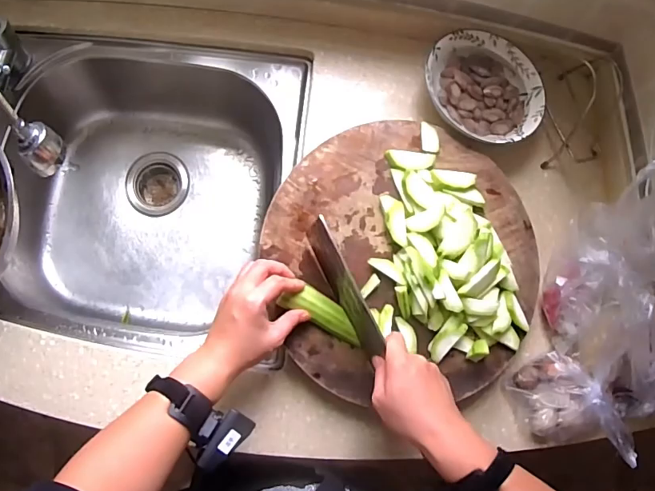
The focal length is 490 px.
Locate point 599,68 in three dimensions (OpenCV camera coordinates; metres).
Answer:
(0.447, -0.278, 0.678)

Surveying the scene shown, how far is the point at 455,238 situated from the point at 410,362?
17.0 cm

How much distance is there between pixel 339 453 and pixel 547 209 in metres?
0.430

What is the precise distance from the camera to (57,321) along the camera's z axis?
1.852ft

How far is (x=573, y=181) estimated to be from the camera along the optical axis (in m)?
0.660

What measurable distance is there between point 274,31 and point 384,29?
160 millimetres

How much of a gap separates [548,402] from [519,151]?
1.147 feet

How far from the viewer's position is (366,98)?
0.643 meters

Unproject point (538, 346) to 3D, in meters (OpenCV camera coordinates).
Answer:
(0.274, 0.142, 0.600)

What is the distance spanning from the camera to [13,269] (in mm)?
624

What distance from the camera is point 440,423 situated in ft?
1.366

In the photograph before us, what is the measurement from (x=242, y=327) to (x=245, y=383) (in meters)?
0.120

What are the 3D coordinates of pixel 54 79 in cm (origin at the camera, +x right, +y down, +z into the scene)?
(-41.3, -22.7, 61.9)

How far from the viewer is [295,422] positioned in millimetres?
546

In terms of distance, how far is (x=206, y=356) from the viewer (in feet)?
1.503

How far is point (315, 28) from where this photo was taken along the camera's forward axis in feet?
2.118

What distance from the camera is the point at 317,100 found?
0.634 meters

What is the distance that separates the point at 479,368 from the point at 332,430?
0.185 metres
